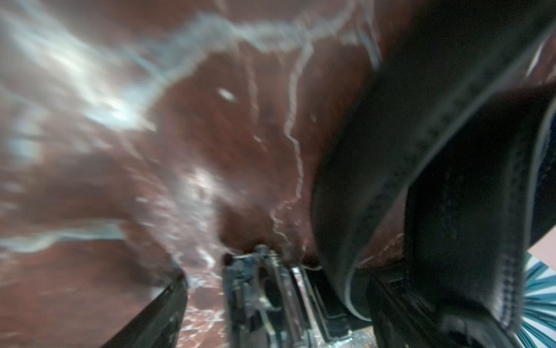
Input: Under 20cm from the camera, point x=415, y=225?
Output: yes
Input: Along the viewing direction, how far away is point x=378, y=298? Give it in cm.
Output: 8.4cm
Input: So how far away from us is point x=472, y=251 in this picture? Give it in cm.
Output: 6.9cm
